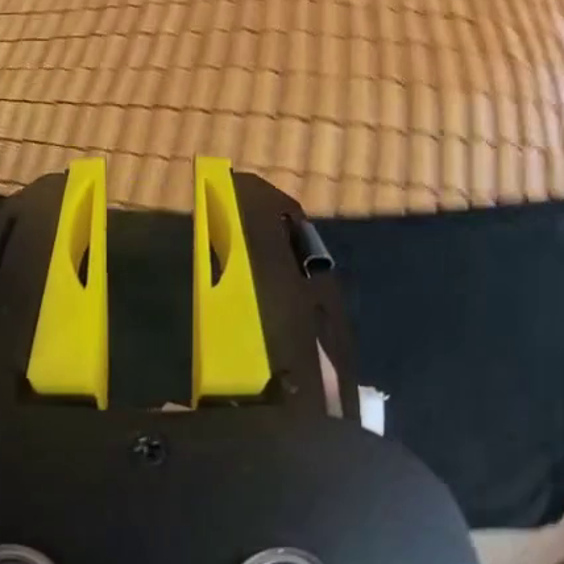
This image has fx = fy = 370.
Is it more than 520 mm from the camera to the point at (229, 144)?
no

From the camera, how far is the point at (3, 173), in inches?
9.3

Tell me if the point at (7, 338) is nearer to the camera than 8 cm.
yes

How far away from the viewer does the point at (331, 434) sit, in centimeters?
6.1

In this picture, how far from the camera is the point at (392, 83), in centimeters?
25.0

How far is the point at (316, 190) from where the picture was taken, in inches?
9.7

